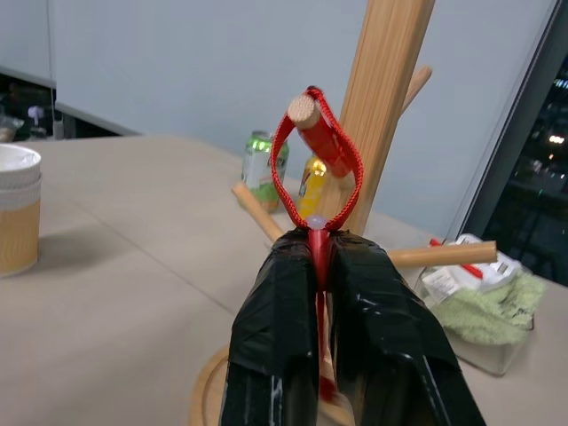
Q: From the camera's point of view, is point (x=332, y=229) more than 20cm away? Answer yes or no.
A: No
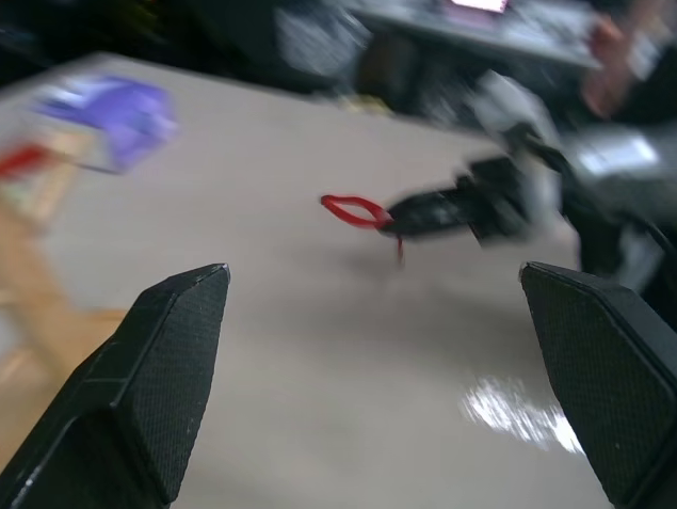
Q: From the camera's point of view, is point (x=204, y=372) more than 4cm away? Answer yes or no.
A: Yes
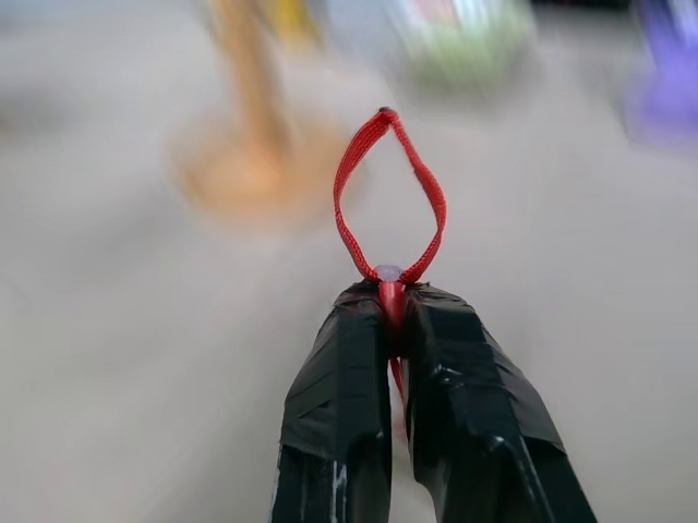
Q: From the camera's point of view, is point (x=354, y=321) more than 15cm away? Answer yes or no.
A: No
